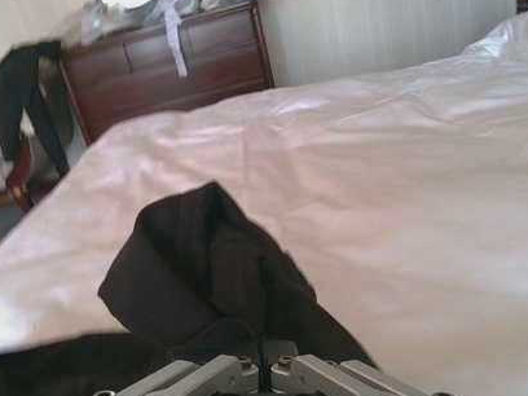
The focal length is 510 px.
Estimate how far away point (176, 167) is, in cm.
98.1
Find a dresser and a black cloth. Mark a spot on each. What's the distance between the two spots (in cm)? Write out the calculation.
Dresser: at (123, 77), depth ≈ 287.9 cm
Black cloth: at (13, 92), depth ≈ 257.8 cm
Offset in the image plane ≈ 52.8 cm
Depth offset = 287.9 − 257.8 = 30.1 cm
Distance = √(offset in the image plane² + depth offset²) = √(52.8² + 30.1²) = 60.8 cm
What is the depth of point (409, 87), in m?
1.157
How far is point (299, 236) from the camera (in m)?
0.567
